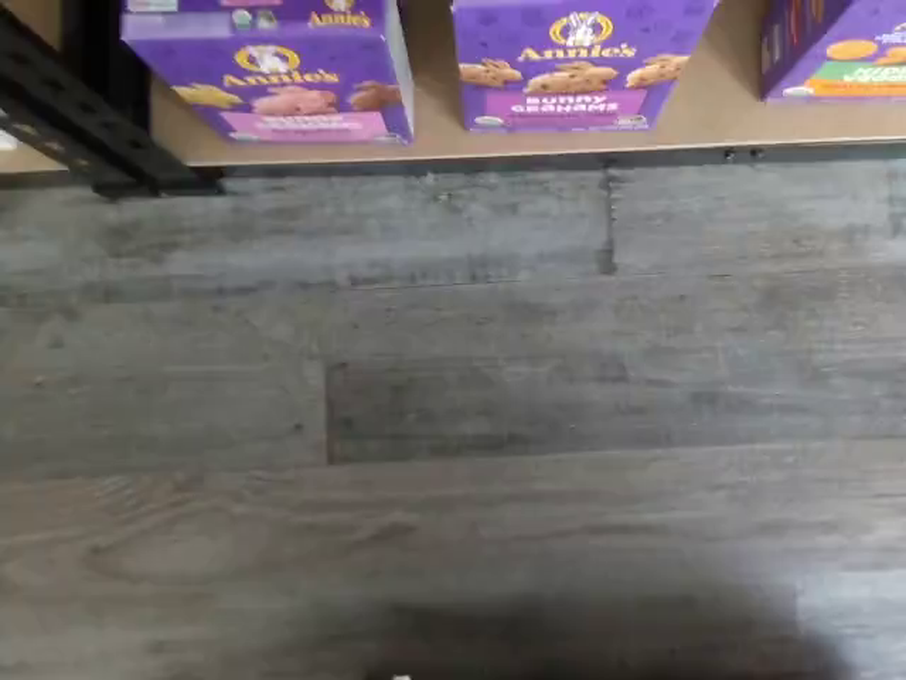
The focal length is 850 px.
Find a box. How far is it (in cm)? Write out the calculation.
Position in the image: (545, 64)
Edges: (459, 65), (684, 65)
Apparent size = 684 - 459 = 225 px
True size: about 13.6 cm
Depth = focal length * true size / apparent size = 850 * 13.6 / 225 = 51.4 cm
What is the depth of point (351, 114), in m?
0.56
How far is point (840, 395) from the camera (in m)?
0.68
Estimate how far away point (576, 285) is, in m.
0.70
